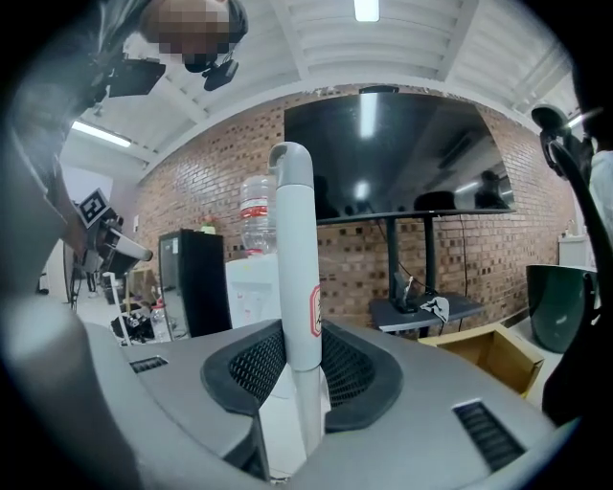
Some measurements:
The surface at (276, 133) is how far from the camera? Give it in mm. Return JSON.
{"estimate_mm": 1142}
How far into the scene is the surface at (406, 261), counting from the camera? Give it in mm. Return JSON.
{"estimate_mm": 872}
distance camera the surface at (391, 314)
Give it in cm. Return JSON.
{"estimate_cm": 51.8}
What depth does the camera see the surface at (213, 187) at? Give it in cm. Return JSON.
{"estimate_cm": 129.0}
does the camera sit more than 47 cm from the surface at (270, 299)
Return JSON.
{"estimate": true}
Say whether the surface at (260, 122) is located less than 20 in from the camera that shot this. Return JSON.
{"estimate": false}
